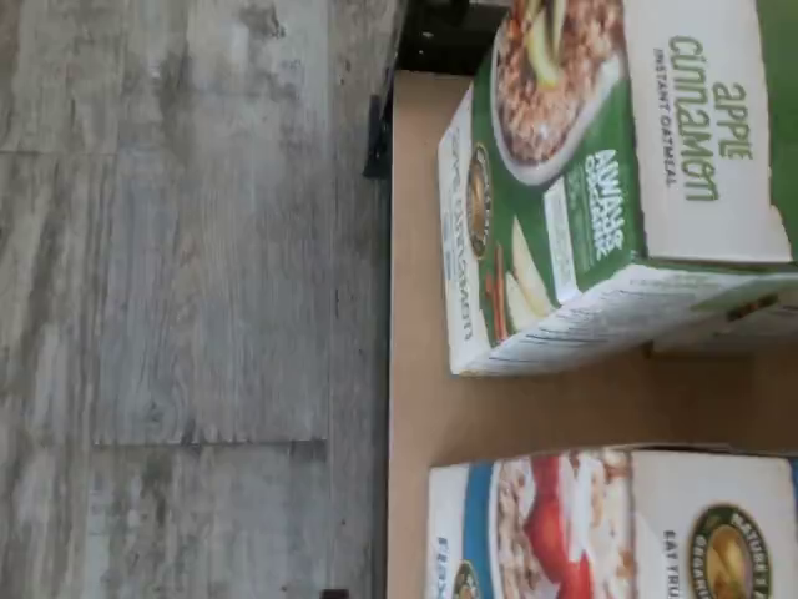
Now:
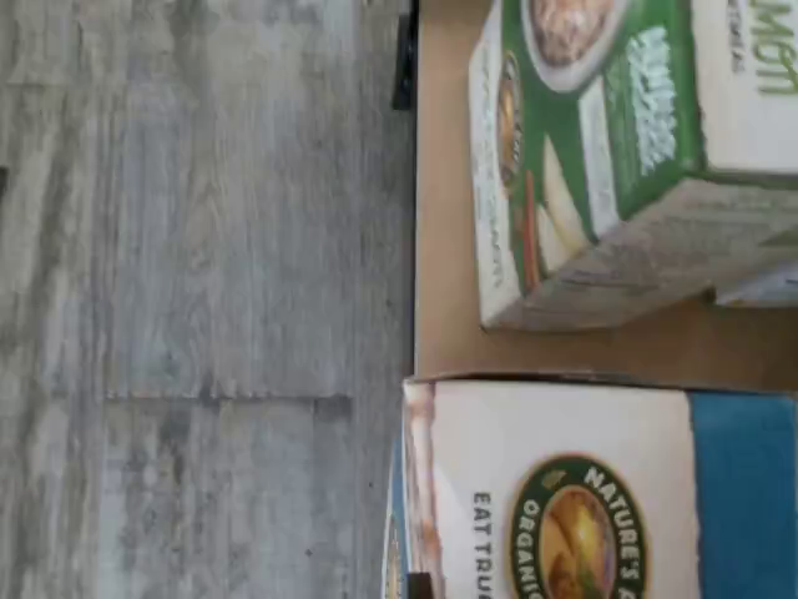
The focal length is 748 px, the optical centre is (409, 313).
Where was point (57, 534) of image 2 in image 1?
[44, 576]
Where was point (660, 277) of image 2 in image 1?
[608, 335]
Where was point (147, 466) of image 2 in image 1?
[131, 509]
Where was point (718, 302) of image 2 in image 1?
[656, 351]
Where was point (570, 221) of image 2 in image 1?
[535, 288]
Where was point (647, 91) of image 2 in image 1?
[601, 196]
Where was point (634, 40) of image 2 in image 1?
[591, 157]
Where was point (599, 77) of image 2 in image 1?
[560, 178]
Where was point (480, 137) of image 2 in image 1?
[449, 210]
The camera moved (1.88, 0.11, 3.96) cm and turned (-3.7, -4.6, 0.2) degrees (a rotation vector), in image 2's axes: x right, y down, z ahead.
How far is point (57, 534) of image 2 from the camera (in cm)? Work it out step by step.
Match in image 1: (44, 576)
Lens distortion: small
Without the rotation = (44, 576) rotated by (3.7, 4.6, -0.2) degrees = (123, 516)
Disparity in x = 123 − 57 = 66 px
Pixels from centre = 123 − 409 = -286 px
Depth = (focal length × move right − pixels from centre × move ahead) / disparity = (748 × 1.88 − (-286) × 3.96) / 66 = (1406.24 − (-1132.56)) / 66 = 2538.8 / 66 = 38.5 cm
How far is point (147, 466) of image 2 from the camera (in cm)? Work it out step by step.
Match in image 1: (131, 509)
Lens distortion: small
Without the rotation = (131, 509) rotated by (3.7, 4.6, -0.2) degrees = (202, 455)
Disparity in x = 202 − 147 = 55 px
Pixels from centre = 202 − 409 = -207 px
Depth = (focal length × move right − pixels from centre × move ahead) / disparity = (748 × 1.88 − (-207) × 3.96) / 55 = (1406.24 − (-819.72)) / 55 = 2225.96 / 55 = 40.5 cm
